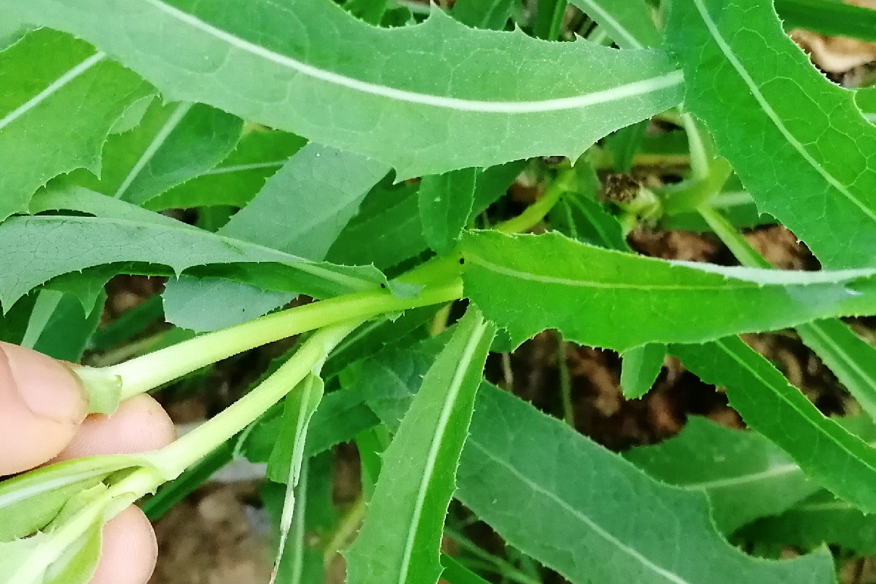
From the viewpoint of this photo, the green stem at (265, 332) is 210 millimetres away.
